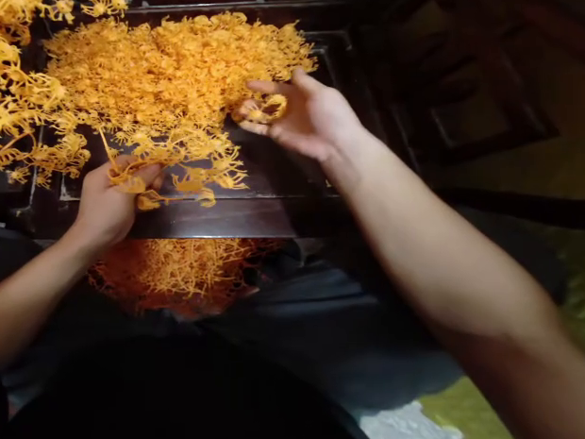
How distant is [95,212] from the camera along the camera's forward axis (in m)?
0.23

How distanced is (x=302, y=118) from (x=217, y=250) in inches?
14.32

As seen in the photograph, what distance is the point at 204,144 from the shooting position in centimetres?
28.8

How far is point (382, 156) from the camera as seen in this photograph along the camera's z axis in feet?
1.13

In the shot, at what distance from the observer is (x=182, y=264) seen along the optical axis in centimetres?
56.3

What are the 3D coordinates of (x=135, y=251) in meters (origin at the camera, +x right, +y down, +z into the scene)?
(-0.278, 0.095, 0.540)

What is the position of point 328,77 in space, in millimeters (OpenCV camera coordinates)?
(69, -330, 577)

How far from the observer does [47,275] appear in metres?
0.22

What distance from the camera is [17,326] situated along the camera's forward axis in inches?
8.61

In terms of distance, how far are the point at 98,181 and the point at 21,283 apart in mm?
142

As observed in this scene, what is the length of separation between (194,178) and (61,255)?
16.1cm

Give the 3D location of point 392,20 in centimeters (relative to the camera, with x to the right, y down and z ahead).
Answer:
(15.0, -39.6, 51.5)

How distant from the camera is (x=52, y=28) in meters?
0.34

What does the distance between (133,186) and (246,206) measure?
0.766 ft

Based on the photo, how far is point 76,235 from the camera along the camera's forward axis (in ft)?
0.75

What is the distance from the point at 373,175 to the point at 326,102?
0.10 metres

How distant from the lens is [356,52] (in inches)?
22.59
